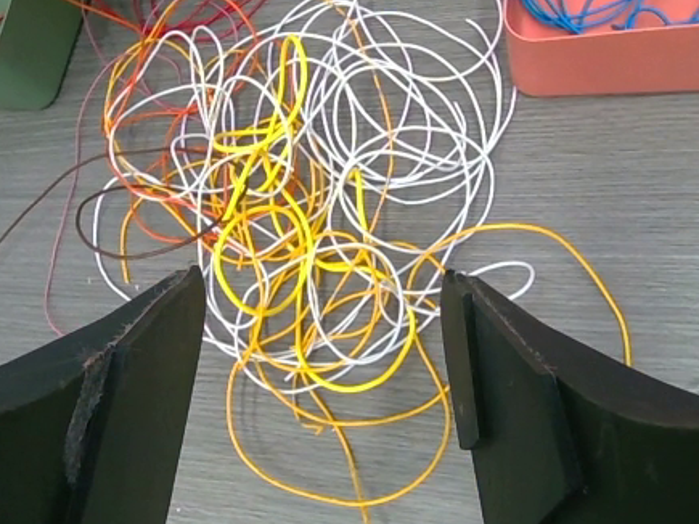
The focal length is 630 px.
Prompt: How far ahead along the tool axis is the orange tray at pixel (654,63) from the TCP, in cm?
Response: 15.4 cm

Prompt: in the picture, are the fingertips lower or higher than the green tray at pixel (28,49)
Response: Lower

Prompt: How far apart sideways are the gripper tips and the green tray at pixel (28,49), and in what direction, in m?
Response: Left by 0.195 m

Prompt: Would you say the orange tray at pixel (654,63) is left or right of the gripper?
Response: Right

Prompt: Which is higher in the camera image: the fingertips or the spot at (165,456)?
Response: The fingertips

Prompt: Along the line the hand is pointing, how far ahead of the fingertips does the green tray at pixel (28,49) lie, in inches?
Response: 10.0 in

